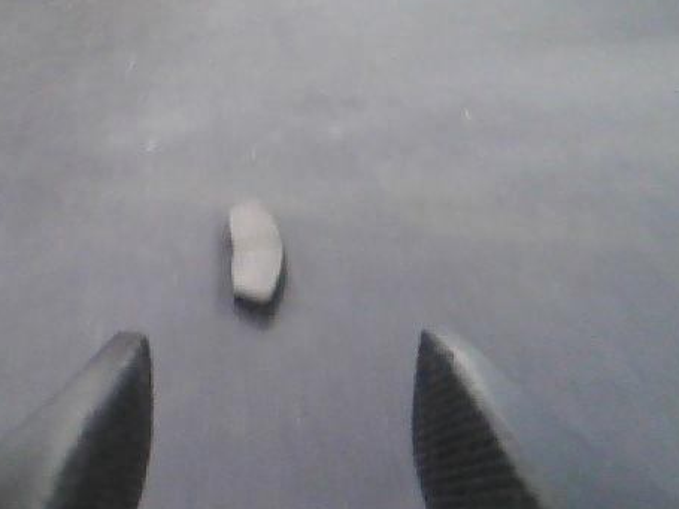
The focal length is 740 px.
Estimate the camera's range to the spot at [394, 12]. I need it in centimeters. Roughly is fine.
Approximately 85 centimeters.
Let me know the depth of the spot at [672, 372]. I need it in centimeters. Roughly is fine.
Approximately 43 centimeters.
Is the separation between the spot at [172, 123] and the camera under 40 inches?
Yep.
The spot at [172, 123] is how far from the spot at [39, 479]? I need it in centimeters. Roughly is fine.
Approximately 59 centimeters.
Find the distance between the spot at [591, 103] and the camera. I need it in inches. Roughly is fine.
Approximately 27 inches.
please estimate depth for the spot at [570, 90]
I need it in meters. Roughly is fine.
Approximately 0.70 meters.
